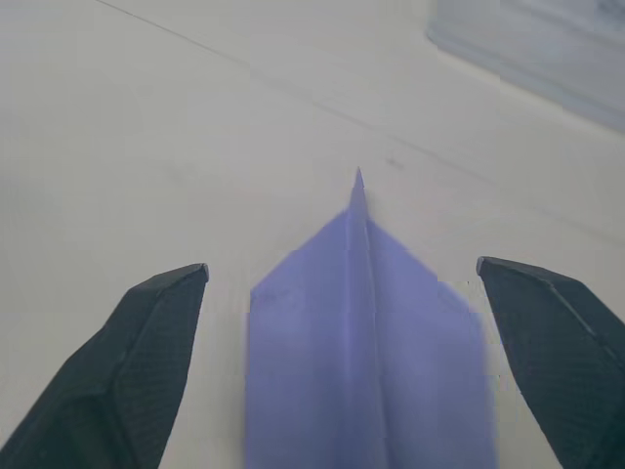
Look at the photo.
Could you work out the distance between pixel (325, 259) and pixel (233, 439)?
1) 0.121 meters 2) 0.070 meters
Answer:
2
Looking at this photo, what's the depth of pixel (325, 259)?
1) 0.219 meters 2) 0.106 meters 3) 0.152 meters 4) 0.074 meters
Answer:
3
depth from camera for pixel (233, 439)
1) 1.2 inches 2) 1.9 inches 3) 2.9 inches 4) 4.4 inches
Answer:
4
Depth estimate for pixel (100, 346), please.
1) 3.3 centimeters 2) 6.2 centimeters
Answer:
2
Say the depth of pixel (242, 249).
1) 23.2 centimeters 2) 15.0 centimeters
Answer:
2
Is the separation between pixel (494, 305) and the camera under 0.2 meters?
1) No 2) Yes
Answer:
2
